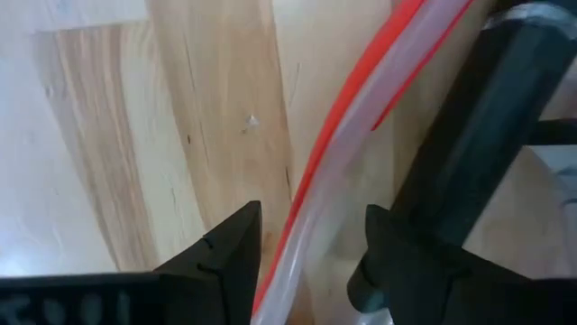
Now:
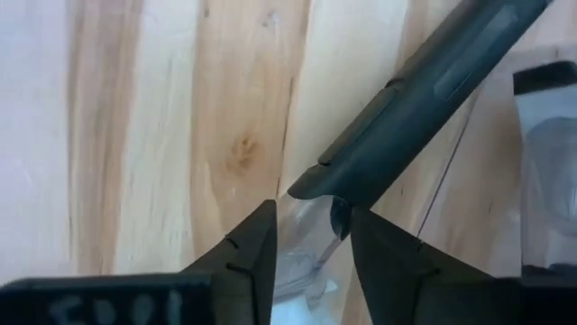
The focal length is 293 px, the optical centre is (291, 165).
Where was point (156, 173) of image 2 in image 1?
hidden
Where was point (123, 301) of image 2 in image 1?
on the gripper
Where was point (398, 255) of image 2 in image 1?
on the gripper
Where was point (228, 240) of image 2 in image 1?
on the gripper
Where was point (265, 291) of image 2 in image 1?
on the gripper
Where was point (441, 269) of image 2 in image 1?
on the gripper
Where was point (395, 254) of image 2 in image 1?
on the gripper
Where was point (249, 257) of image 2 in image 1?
on the gripper
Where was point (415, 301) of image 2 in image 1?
on the gripper
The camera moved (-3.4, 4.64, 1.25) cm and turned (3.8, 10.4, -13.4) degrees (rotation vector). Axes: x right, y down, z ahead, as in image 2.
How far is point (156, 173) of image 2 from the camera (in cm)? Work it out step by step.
Same point in image 1: hidden, so can't triangulate
Depth ≈ 15.0 cm
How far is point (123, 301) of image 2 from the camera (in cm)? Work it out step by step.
Same point in image 1: it moves with the camera, so can't triangulate
Depth ≈ 3.6 cm
